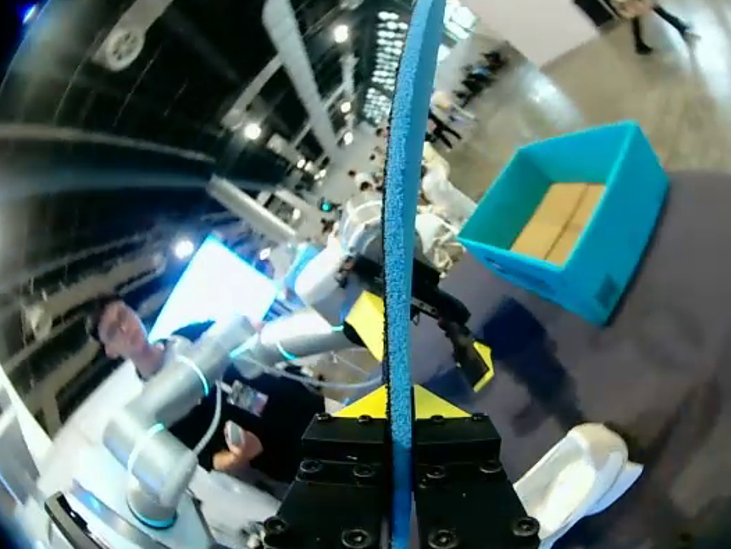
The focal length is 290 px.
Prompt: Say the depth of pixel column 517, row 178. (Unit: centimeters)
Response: 61.7

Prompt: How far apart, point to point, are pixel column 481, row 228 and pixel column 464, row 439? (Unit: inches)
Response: 25.3

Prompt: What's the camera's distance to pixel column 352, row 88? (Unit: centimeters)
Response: 697.9

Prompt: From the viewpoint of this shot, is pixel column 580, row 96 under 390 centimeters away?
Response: yep

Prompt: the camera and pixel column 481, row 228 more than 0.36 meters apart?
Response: yep

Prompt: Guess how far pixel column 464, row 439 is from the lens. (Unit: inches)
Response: 2.7

